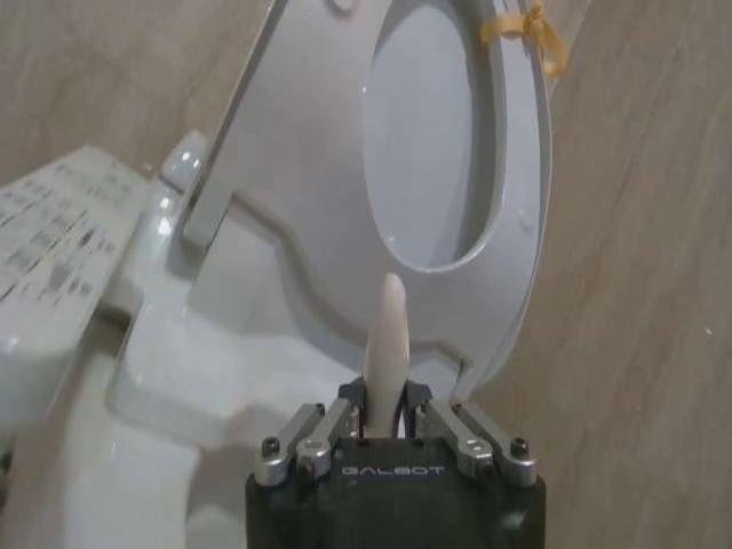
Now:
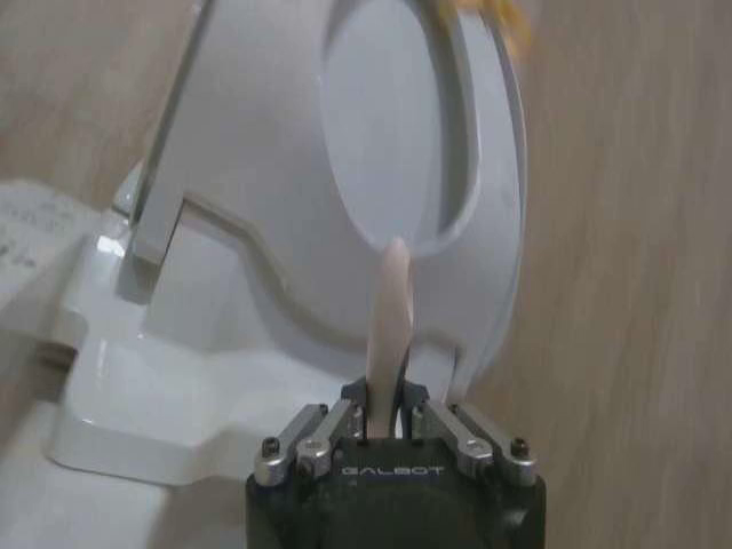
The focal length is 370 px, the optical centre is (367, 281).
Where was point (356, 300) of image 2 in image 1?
[375, 303]
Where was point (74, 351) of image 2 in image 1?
[130, 317]
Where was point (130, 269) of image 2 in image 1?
[179, 247]
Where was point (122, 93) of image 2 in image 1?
[172, 57]
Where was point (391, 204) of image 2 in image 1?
[416, 215]
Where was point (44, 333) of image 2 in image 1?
[107, 297]
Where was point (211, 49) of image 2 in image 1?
[268, 65]
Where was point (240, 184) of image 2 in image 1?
[283, 188]
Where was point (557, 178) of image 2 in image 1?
[580, 201]
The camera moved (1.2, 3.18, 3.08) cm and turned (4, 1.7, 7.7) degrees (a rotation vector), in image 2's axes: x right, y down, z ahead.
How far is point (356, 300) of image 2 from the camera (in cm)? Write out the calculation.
In image 1: (375, 303)
Lens distortion: small
With the camera's turn undone = (375, 303) rotated by (-4, -1.7, -7.7) degrees = (369, 328)
Parallax in y = 328 - 300 = 28 px
Pixels from centre = 328 - 281 = 47 px
Depth = (focal length × move down - pixels from centre × move ahead) / parallax = (370 × 3.18 - 47 × 3.08) / 28 = (1176.6 - 144.76) / 28 = 1031.84 / 28 = 36.9 cm
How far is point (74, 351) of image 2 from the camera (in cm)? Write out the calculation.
In image 1: (130, 317)
Lens distortion: small, but non-square pixels can throw off triangulation
Depth by eye ≈ 27.2 cm
